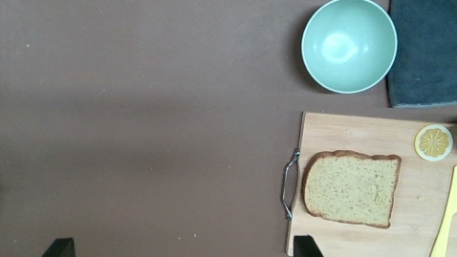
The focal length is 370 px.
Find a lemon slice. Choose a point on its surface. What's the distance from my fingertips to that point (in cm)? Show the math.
Where the fingertips would meet: at (185, 242), depth ≈ 16.4 cm
Lemon slice: at (433, 141), depth ≈ 56.9 cm
Ahead = object depth - fingertip depth = 56.9 - 16.4 = 40.5 cm
Right of the fingertips ≈ 35.8 cm
Down from the fingertips ≈ -0.6 cm
Distance = √(ahead² + right² + down²) = √(40.5² + 35.8² + (-0.6)²) = 54.1 cm
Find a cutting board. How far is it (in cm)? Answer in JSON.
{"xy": [403, 244], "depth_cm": 59.5}
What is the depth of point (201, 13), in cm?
56.0
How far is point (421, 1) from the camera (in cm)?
54.9
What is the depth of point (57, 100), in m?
0.579
